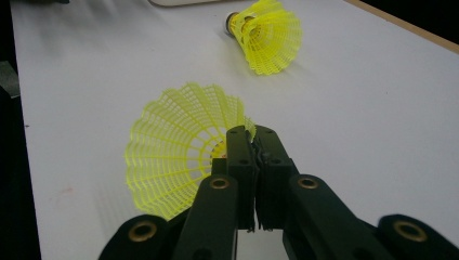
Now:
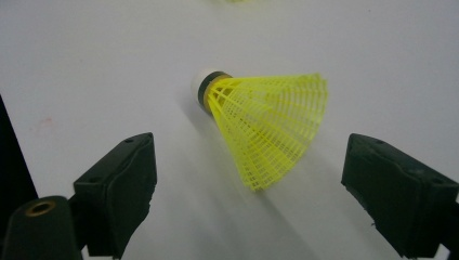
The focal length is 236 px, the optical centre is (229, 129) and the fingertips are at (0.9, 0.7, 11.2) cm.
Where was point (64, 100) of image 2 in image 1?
[88, 168]
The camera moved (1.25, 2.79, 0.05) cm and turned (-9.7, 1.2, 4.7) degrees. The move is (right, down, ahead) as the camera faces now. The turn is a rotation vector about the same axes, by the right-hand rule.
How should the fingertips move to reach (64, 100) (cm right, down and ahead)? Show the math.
Match in image 1: (88, 168)
Lens distortion: small
With the camera's turn undone = (88, 168) rotated by (9.7, -1.2, -4.7) degrees = (86, 139)
Parallax in y = 139 − 100 = 39 px
Pixels from centre = 139 − 129 = 10 px
Depth = (focal length × move down − pixels from centre × move ahead) ÷ parallax = (236 × 2.79 − 10 × 0.05) ÷ 39 = (658.44 − 0.5) ÷ 39 = 657.94 ÷ 39 = 16.9 cm
Right of the camera = (x − centre x) × depth ÷ focal length = (64 − 229) × 16.9 ÷ 236 = -11.8 cm
Down from the camera = (y − centre y) × depth ÷ focal length = (100 − 129) × 16.9 ÷ 236 = -2.1 cm
Offset = (right, down, depth) − fingertips = (-11.8, -2.1, 16.9) − (0.9, 0.7, 11.2) = (-12.7, -2.8, 5.7) cm
Between the fingers? no
